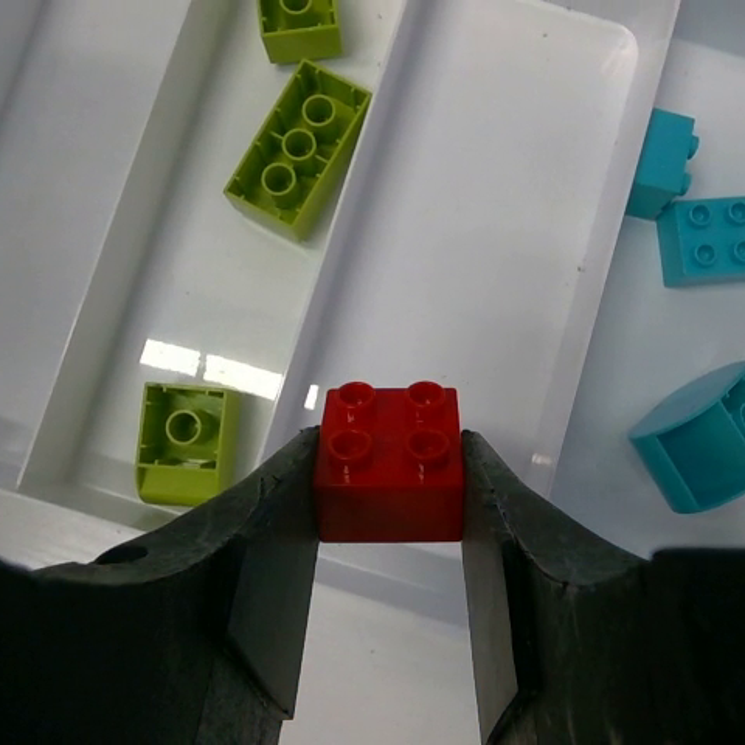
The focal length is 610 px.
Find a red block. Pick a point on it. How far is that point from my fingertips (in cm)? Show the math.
Where the fingertips would meet: pixel (390, 445), depth ≈ 14.9 cm
Red block: pixel (388, 469), depth ≈ 12.6 cm
Forward = object depth - fingertip depth = 12.6 - 14.9 = -2.3 cm
Right of the fingertips ≈ 0.0 cm
Down from the fingertips ≈ 0.2 cm
Distance = √(forward² + right² + down²) = √((-2.3)² + 0.0² + 0.2²) = 2.3 cm
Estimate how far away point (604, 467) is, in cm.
25.3
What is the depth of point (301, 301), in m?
0.254
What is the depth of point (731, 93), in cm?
27.0
